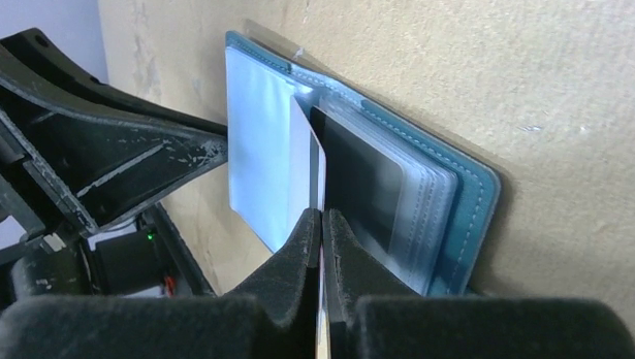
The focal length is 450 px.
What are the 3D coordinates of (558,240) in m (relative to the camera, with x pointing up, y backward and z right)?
(-0.015, -0.109, 0.059)

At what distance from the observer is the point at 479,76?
11.7 centimetres

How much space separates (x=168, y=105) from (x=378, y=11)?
27.6 centimetres

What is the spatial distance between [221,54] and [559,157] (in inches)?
7.97

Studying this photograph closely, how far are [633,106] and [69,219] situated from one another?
0.23 meters

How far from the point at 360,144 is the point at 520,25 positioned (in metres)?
0.06

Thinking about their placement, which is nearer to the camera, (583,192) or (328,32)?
(583,192)

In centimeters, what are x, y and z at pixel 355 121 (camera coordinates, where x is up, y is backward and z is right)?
(1.9, -14.9, 1.3)

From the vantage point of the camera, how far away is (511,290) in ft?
0.41

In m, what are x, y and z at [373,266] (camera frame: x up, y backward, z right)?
(-0.018, -0.094, 0.012)

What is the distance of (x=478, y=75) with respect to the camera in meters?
0.12

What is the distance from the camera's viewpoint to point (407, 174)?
13.0 cm

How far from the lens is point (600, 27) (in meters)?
0.09

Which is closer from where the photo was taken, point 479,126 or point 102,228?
point 479,126

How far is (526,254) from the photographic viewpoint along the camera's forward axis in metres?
0.12

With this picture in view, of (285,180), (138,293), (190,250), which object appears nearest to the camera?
(285,180)

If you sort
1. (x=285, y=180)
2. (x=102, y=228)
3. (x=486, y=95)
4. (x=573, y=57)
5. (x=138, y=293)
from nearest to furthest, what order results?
(x=573, y=57), (x=486, y=95), (x=285, y=180), (x=102, y=228), (x=138, y=293)

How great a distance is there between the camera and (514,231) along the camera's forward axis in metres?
0.12

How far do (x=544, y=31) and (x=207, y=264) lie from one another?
13.48 inches

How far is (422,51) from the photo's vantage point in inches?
5.17

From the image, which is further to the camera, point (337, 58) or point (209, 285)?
point (209, 285)

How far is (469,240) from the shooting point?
0.12m

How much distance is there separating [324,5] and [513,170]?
0.310ft
